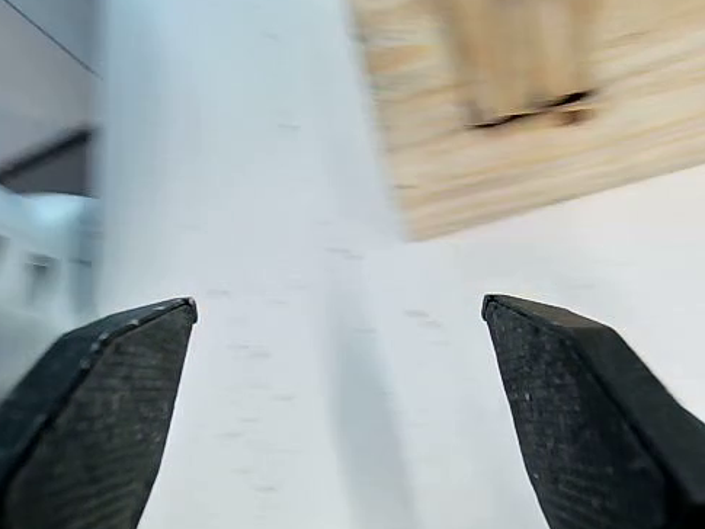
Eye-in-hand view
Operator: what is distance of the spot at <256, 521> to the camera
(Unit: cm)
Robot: 13.1
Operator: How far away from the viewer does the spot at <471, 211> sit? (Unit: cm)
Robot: 16.2
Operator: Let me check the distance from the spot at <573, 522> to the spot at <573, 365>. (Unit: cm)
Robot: 2.4
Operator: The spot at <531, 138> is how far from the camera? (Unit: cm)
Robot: 16.7
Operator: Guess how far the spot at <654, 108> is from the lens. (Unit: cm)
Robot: 16.0
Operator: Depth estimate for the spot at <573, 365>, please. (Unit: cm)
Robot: 6.5
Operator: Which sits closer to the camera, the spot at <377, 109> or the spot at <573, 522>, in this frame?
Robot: spot at <573, 522>
